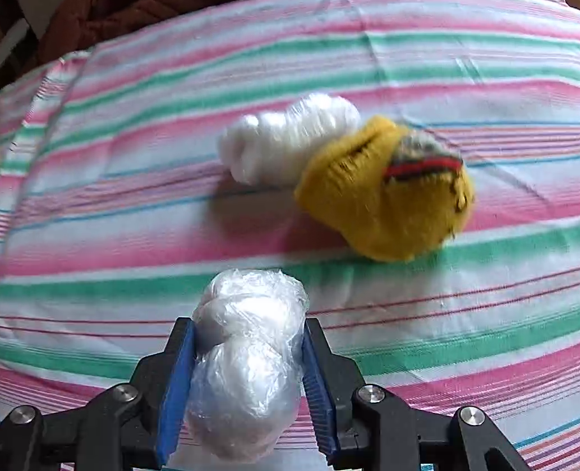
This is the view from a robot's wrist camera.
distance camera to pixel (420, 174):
12.3 centimetres.
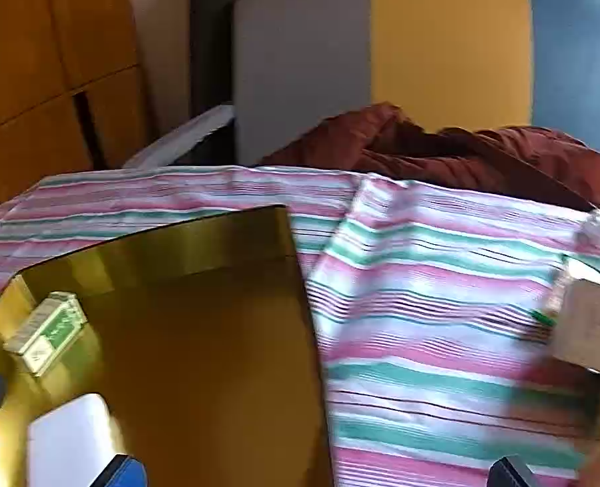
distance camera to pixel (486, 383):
22.4 centimetres.
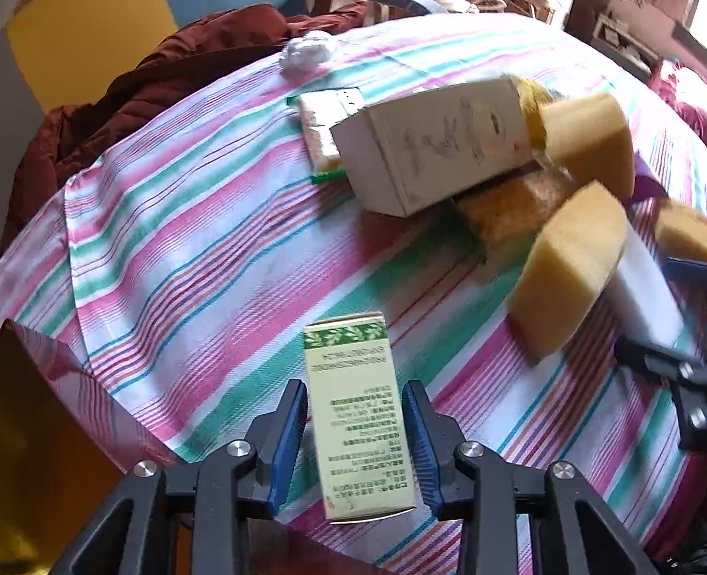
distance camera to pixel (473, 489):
6.3 centimetres.
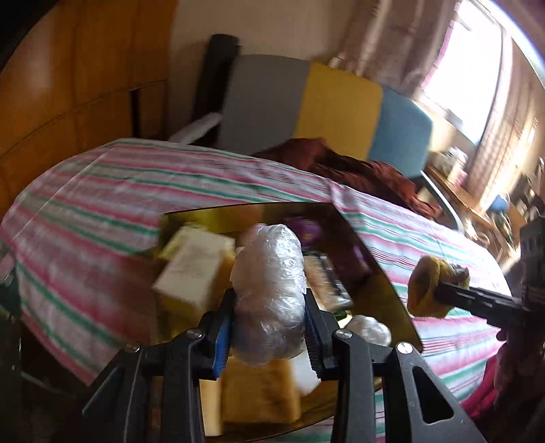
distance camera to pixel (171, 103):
105.9 centimetres.
